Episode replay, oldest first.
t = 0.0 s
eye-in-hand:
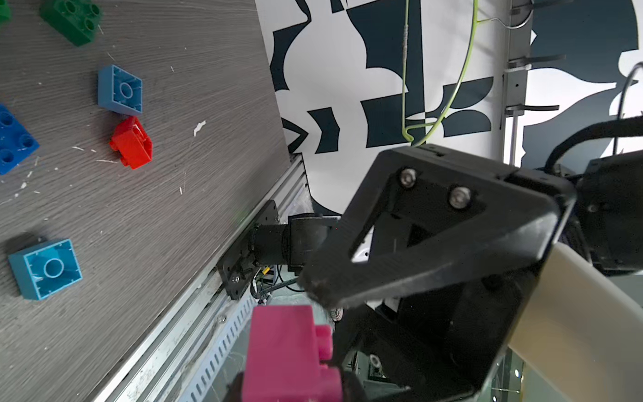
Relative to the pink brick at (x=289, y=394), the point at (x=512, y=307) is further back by 6 centimeters.
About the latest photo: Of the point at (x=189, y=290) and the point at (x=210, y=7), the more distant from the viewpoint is the point at (x=210, y=7).
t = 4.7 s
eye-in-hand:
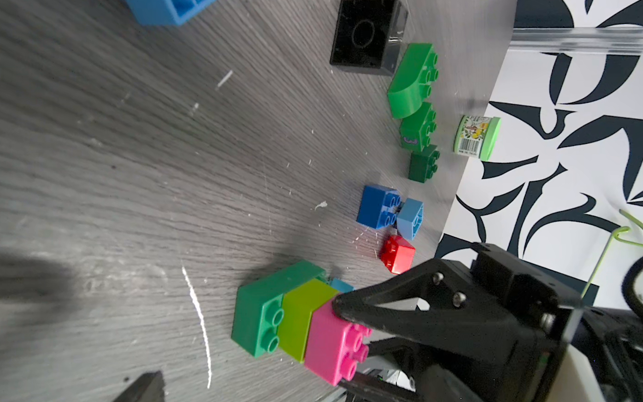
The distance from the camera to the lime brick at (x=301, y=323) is 16 centimeters.
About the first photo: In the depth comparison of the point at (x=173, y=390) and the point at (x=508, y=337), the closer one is the point at (x=508, y=337).
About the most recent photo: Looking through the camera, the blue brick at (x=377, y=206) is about 27 centimeters away.
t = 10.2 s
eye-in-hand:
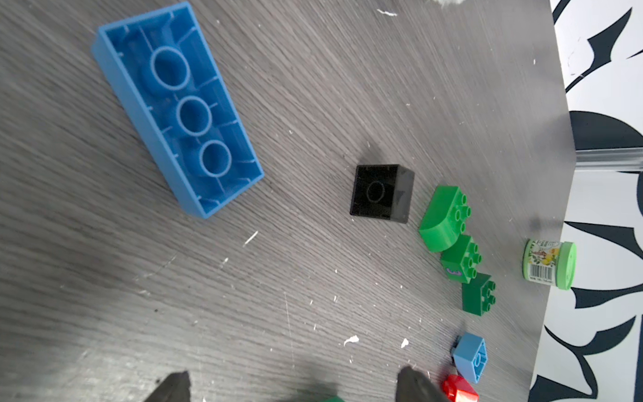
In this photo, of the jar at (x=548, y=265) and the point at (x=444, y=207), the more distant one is the jar at (x=548, y=265).
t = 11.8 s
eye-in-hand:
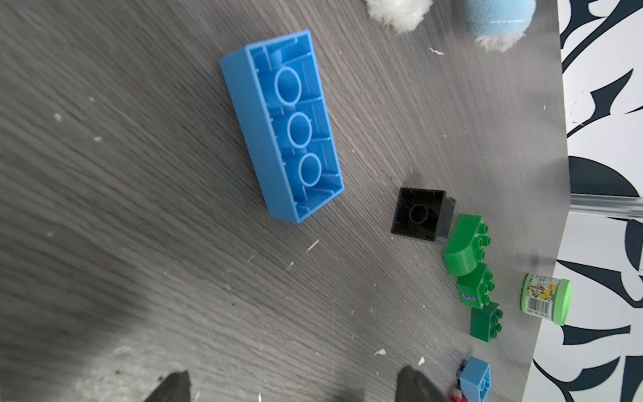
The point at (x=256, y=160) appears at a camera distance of 12 centimeters.
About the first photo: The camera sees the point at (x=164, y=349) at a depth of 32 centimeters.
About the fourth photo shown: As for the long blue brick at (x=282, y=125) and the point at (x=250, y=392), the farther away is the point at (x=250, y=392).
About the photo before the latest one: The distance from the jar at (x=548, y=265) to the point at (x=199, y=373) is 53 centimeters.
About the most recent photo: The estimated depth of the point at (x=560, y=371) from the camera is 69 centimeters.
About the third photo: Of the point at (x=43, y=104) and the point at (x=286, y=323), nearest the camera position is the point at (x=43, y=104).
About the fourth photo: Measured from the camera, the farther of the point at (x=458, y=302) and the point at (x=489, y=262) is the point at (x=489, y=262).
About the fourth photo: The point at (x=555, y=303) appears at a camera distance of 50 centimeters.
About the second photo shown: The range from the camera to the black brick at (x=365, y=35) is 17 centimeters.
